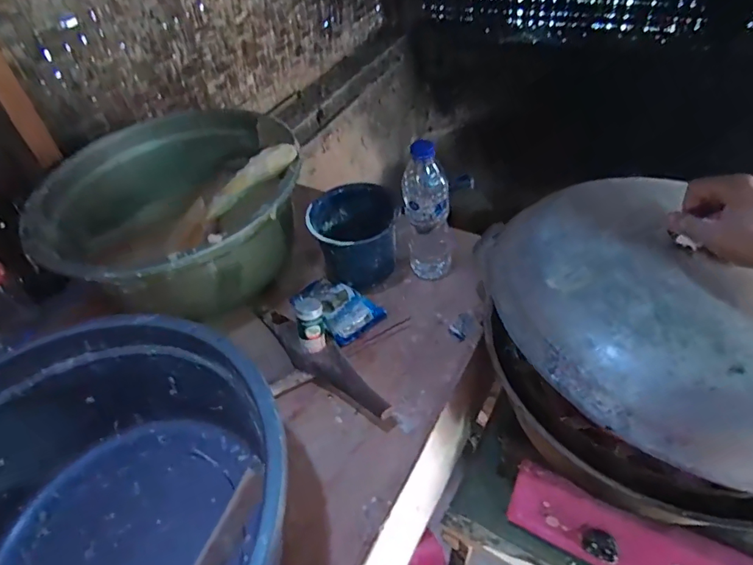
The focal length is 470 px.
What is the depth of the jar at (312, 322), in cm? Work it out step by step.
Endpoints: (306, 297), (313, 353)
Physical size ≈ 7.7 cm
Size in the image = √((313 − 306)² + (353 − 297)²) = 56 px
Depth = focal length × physical size / size in the image = 470 × 7.7 / 56 = 64.6 cm
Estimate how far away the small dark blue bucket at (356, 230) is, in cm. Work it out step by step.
Endpoints: (357, 183), (358, 290)
Physical size ≈ 17.1 cm
Size in the image = √((358 − 357)² + (290 − 183)²) = 107 px
Depth = focal length × physical size / size in the image = 470 × 17.1 / 107 = 75.1 cm
